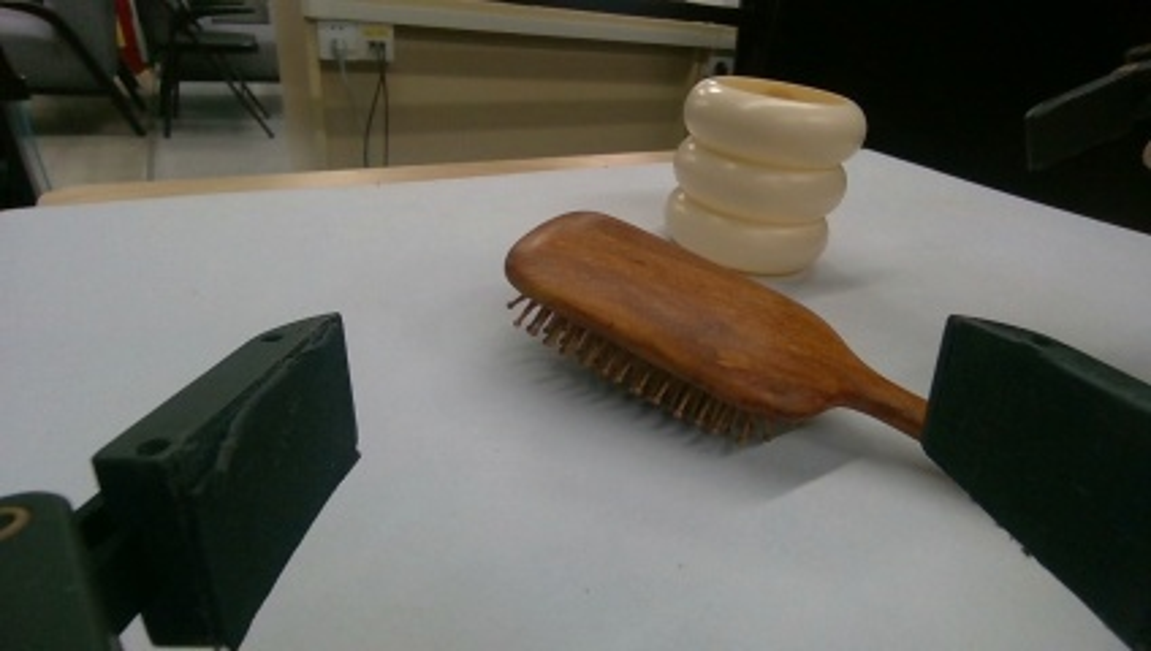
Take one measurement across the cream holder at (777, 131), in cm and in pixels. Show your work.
Real span ≈ 9.8 cm
Opposite edges: (676, 158), (843, 193)
Span in the image = √((843 - 676)² + (193 - 158)²) = 171 px
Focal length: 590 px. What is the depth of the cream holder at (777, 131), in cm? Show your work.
Distance from the camera = focal length · real span / span in the image = 590 · 9.8 / 171 = 33.8 cm
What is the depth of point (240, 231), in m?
0.342
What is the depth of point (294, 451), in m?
0.074
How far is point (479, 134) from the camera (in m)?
1.640
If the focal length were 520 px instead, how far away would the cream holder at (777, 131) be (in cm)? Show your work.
Distance from the camera = focal length · real span / span in the image = 520 · 9.8 / 171 = 29.8 cm
